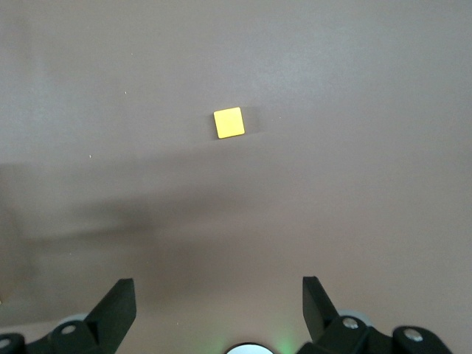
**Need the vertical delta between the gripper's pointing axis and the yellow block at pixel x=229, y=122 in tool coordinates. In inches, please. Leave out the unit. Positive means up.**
4.8

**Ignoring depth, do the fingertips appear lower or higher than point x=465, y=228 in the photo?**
Lower.

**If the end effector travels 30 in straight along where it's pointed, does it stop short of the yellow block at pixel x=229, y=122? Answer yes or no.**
No.

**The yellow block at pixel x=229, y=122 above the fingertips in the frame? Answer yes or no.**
Yes.

